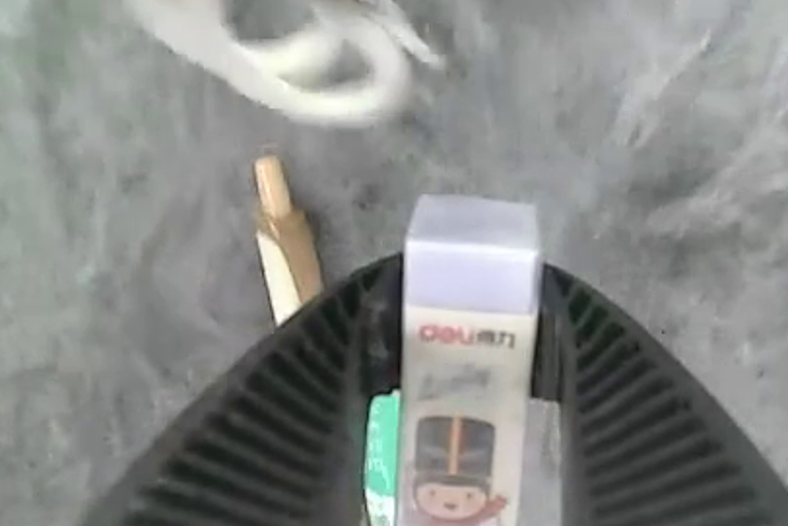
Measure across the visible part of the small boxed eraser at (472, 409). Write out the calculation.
Real size ≈ 1.7 cm
Edge pixels: (402, 402), (526, 415)
Apparent size = √((526 − 402)² + (415 − 402)²) = 125 px
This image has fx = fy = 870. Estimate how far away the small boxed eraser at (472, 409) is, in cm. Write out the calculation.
Distance = focal length × real size ÷ apparent size = 870 × 1.7 ÷ 125 = 11.8 cm
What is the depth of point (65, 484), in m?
0.194
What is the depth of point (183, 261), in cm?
19.1
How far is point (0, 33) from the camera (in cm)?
18.6
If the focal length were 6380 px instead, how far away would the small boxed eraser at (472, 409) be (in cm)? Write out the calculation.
Distance = focal length × real size ÷ apparent size = 6380 × 1.7 ÷ 125 = 86.8 cm
